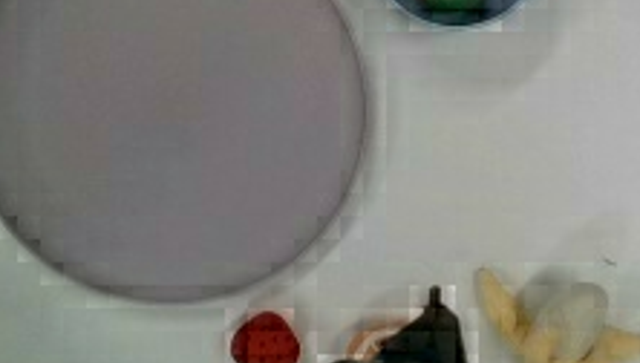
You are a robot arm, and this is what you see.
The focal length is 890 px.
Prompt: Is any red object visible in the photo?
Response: Yes, there is a small red object near the bottom edge.

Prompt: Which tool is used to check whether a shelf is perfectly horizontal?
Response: A spirit level.

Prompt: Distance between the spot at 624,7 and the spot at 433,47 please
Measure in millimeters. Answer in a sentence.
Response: The straight-line distance between the spot at 624,7 and the spot at 433,47 is 128 mm.

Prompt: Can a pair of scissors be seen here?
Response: No, there are no scissors in view.

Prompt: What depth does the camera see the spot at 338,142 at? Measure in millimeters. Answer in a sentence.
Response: The camera sees the spot at 338,142 at a depth of 581 mm.

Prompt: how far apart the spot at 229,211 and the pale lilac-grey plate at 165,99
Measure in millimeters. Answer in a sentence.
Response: The vector from the spot at 229,211 to the pale lilac-grey plate at 165,99 has a length of 84 mm.

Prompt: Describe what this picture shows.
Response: A large round greyish disc like a plate lies on a pale surface, with a small red item, a dark object and some pale yellow pieces along the bottom, and part of a bluish round item at the top.

